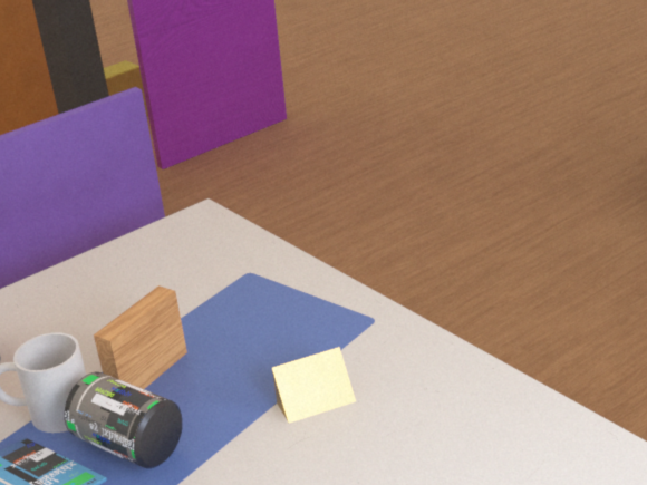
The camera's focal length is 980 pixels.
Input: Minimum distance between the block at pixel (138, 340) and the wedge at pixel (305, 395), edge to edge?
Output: About 153 mm.
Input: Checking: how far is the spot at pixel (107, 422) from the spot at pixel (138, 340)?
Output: About 135 mm.
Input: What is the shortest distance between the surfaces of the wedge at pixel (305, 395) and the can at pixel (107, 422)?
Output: About 109 mm.
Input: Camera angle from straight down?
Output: About 60 degrees.
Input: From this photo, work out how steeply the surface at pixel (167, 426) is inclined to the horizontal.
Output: About 90 degrees.
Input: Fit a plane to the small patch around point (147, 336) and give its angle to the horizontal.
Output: About 90 degrees.
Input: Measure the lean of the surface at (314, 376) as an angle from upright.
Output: About 36 degrees.
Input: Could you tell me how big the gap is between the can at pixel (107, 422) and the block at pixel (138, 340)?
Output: About 12 mm.
